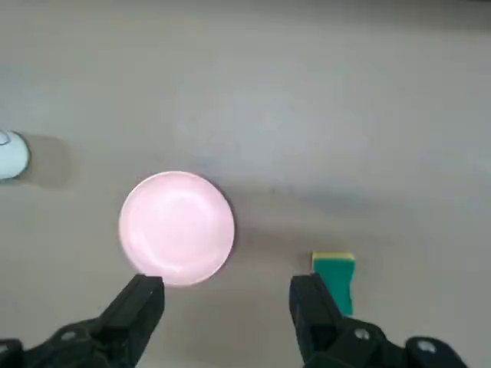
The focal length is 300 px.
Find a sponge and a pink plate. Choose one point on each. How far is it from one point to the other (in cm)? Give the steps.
Sponge: at (334, 267), depth ~ 48.6 cm
Pink plate: at (176, 218), depth ~ 52.1 cm
Gap across the image ~ 27.8 cm
Depth gap = 52.1 - 48.6 = 3.5 cm
Distance = sqrt(gap across the image**2 + depth gap**2) = sqrt(27.8**2 + 3.5**2) = 28.0 cm
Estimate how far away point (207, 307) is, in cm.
53.5
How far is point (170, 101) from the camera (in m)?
0.50
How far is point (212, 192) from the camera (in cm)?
50.0
